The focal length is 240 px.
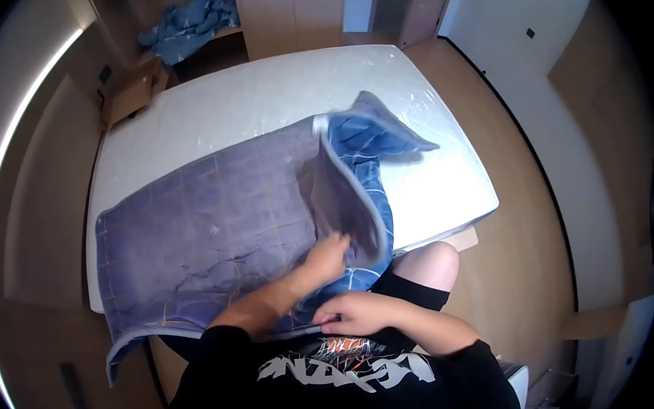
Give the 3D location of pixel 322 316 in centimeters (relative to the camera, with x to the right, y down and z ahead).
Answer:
(-0.6, 18.7, 36.3)

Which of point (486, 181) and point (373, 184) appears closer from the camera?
point (373, 184)

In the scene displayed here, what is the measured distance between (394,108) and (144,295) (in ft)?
4.198

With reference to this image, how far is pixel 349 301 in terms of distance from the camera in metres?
0.347

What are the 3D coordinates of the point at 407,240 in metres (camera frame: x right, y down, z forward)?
(0.333, 0.145, 0.922)

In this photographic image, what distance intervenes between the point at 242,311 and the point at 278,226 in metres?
0.417

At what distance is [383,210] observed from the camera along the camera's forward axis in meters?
0.728

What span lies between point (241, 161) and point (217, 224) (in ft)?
0.807

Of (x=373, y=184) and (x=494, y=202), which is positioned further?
(x=494, y=202)

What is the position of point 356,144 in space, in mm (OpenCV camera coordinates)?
(91, -182, 697)

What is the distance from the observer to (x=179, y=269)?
2.157 feet

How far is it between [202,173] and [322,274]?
0.621 meters

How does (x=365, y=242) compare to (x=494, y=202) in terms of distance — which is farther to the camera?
(x=494, y=202)

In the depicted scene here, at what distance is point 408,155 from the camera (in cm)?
87.8

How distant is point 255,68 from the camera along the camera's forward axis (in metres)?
1.002

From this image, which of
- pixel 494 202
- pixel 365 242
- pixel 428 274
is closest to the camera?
pixel 365 242

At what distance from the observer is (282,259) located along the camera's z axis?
71.2 centimetres

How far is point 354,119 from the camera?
0.578 metres

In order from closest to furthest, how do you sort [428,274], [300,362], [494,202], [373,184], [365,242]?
1. [300,362]
2. [365,242]
3. [428,274]
4. [373,184]
5. [494,202]

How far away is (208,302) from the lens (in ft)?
1.544

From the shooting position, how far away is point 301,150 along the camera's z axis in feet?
2.753

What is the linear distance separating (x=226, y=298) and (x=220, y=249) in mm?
209

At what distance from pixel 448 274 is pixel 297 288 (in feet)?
1.129
